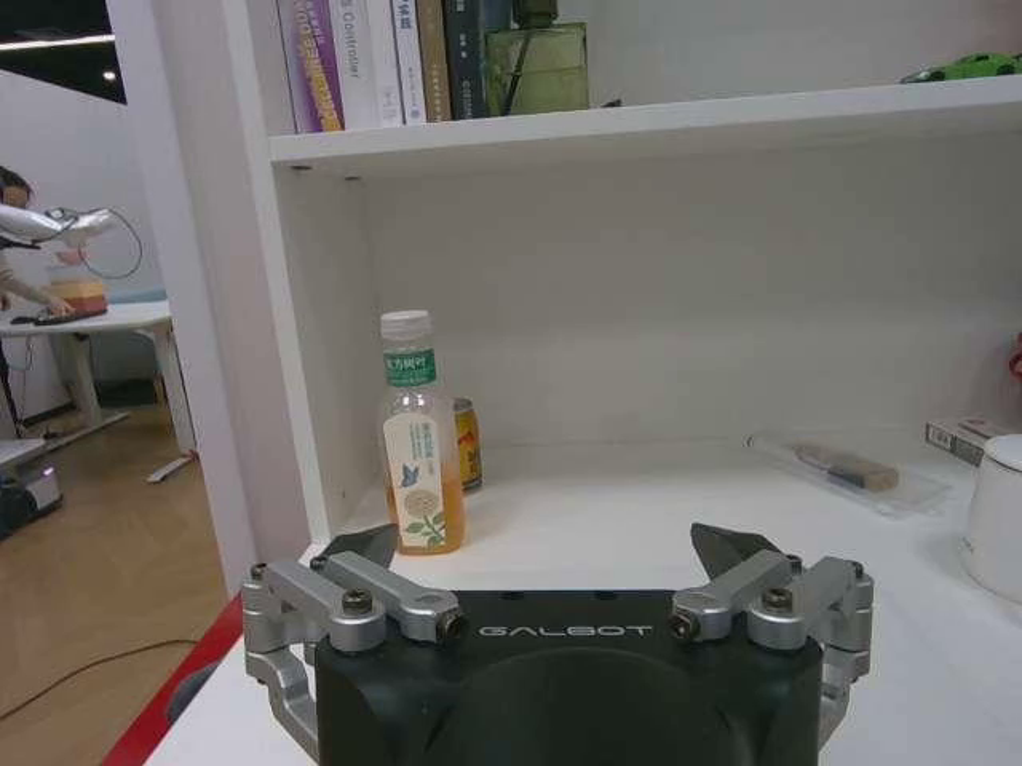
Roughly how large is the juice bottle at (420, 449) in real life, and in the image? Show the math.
Physical size ~ 20.2 cm
Edges: (407, 312), (430, 554)
Size in the image = sqrt((430 - 407)**2 + (554 - 312)**2) = 243 px
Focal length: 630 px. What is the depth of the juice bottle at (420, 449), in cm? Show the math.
Distance from the camera = focal length * physical size / size in the image = 630 * 20.2 / 243 = 52.4 cm
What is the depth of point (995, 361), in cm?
72.0
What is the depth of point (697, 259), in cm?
70.9
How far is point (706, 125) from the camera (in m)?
0.454
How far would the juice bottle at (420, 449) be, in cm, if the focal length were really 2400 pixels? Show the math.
Distance from the camera = focal length * physical size / size in the image = 2400 * 20.2 / 243 = 199.5 cm
